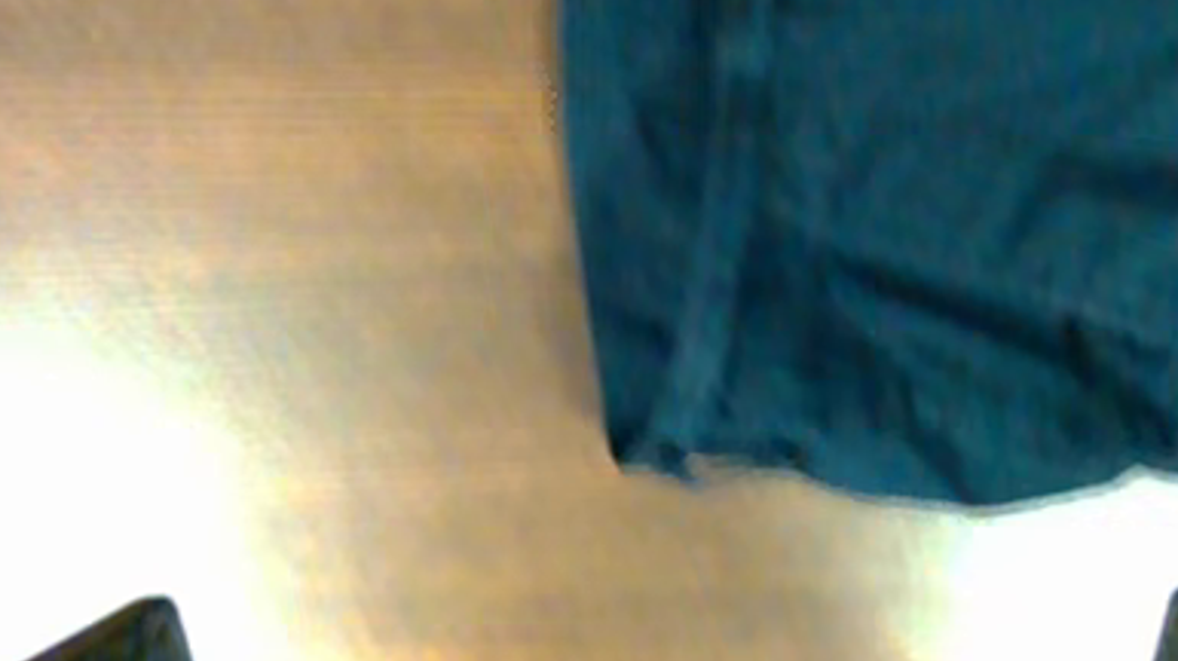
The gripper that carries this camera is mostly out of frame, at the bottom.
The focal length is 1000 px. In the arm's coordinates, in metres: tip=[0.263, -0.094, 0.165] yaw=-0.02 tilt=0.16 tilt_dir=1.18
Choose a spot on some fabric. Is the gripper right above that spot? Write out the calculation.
Fabric: pixel (1112, 53)
Going straight down, the gripper lands at: (642, 226)
Gap right in the image ≈ 0.115 m
Gap up in the image ≈ 0.046 m
Image right, in the arm's axes = (cos(yaw), sin(yaw)) = (cos(-0.02), sin(-0.02)) = (1.000, -0.020)
Image up, in the arm's axes = (-sin(yaw), cos(yaw)) = (0.020, 1.000)
Move = gap right × image right + gap up × image up = 0.115 × (1.000, -0.020) + 0.046 × (0.020, 1.000) = (0.116, 0.044) m
Goal = tip + move = (0.263, -0.094) + (0.116, 0.044) = (0.379, -0.050) m
Distance to move = √(0.116² + 0.044²) = 0.124 m
Lined up (within 0.02 m)? 0.124 ≥ 0.02, so no
